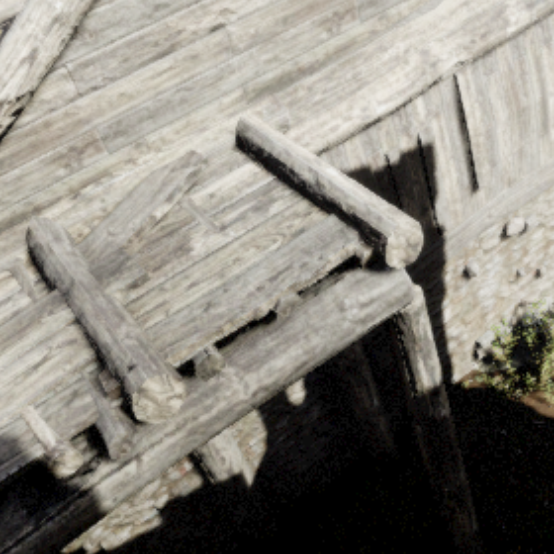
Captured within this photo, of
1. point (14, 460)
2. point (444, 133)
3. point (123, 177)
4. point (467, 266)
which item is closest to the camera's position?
point (14, 460)

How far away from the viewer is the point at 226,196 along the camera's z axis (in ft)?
19.6

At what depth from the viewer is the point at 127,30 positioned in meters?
5.52

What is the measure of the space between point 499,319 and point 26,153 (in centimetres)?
754

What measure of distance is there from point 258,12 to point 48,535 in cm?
485

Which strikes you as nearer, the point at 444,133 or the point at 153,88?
the point at 153,88

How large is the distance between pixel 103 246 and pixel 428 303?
5.06 m

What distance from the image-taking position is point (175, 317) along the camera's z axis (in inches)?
197

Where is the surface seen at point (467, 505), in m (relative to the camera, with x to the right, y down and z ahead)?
(2.22, 2.66, 7.23)

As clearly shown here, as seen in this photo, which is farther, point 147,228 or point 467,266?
point 467,266

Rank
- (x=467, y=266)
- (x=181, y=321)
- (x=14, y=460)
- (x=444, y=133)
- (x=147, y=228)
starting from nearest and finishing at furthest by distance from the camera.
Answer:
(x=14, y=460) → (x=181, y=321) → (x=147, y=228) → (x=444, y=133) → (x=467, y=266)

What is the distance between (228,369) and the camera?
16.1ft

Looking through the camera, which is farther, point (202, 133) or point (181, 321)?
point (202, 133)

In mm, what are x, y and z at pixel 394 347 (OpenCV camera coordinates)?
(1112, 670, 5918)

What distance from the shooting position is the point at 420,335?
5.72 metres

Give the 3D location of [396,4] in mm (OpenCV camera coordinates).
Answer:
(1303, -2932, 6921)

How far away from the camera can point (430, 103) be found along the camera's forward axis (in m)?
7.59

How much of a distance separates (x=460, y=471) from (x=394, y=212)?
3.33 m

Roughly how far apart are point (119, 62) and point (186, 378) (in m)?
2.84

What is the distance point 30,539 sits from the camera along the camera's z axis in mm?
4406

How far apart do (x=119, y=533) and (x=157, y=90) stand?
211 inches

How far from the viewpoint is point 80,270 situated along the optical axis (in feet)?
17.6

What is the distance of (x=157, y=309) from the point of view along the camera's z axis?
5.16 metres
